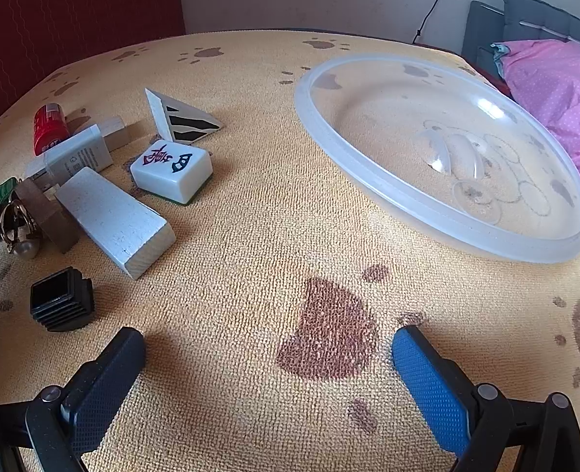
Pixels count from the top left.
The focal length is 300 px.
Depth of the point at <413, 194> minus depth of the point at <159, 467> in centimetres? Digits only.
3.5
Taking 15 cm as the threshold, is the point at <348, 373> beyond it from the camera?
Nope
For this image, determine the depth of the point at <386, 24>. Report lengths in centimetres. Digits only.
122.5
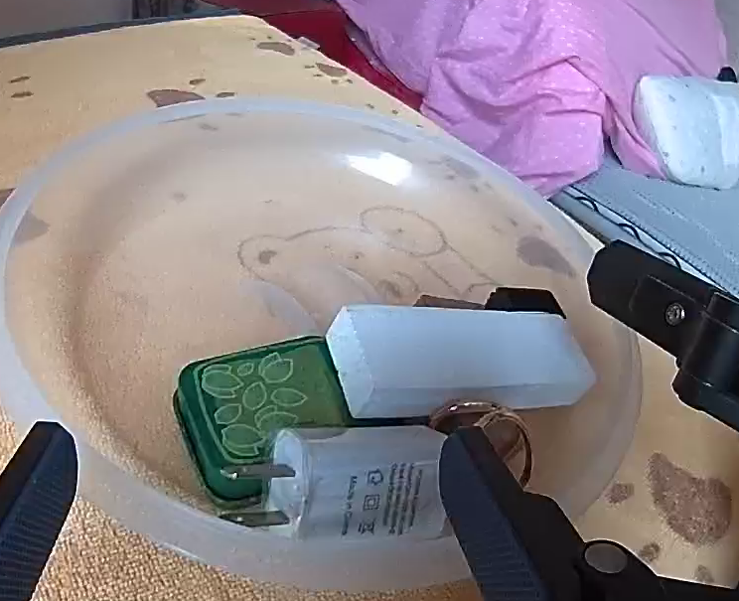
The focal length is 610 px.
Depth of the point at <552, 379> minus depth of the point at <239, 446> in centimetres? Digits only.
3.7
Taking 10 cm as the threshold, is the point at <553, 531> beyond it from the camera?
Nope
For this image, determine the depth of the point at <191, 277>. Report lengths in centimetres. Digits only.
22.3
